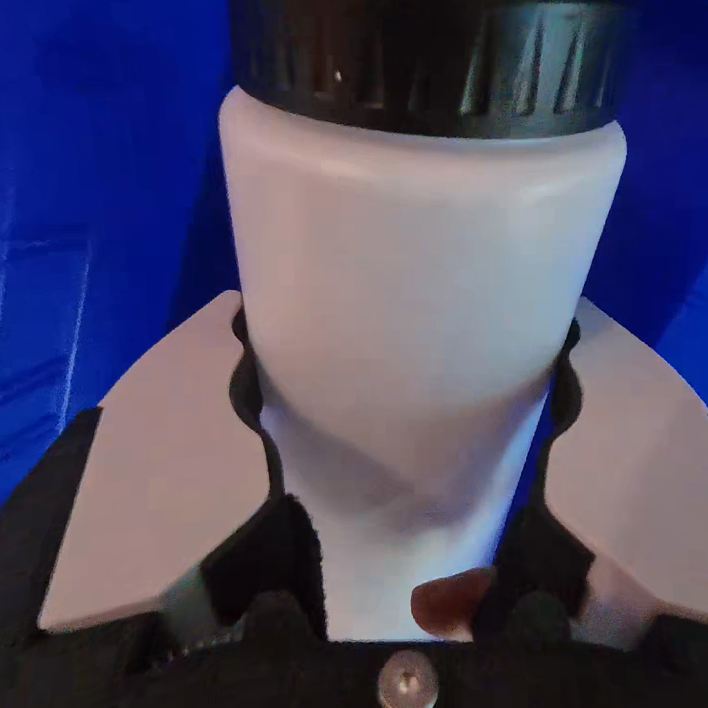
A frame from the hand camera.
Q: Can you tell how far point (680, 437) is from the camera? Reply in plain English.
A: The distance from the camera to point (680, 437) is 8.0cm.
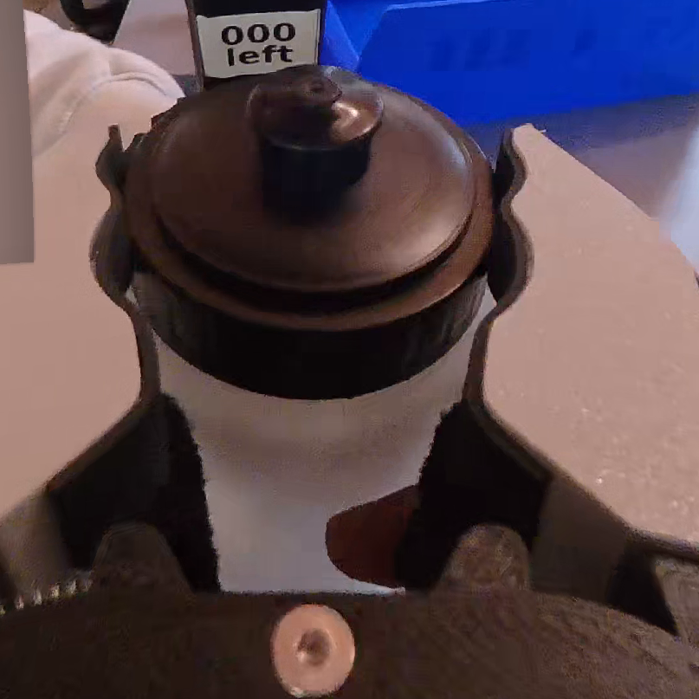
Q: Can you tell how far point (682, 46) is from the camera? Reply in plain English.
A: The distance from the camera to point (682, 46) is 42.1cm.
